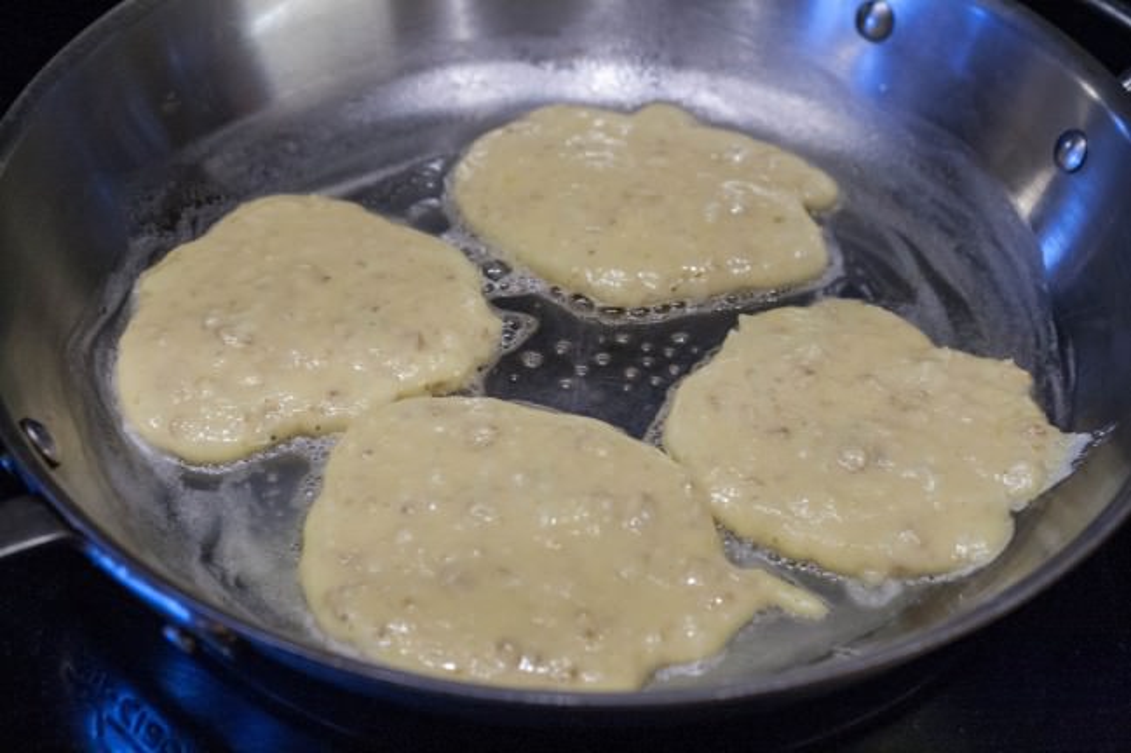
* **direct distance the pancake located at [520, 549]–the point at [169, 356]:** 12.1cm
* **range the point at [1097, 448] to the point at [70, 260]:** 29.2cm
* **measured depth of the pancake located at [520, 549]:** 48.4cm
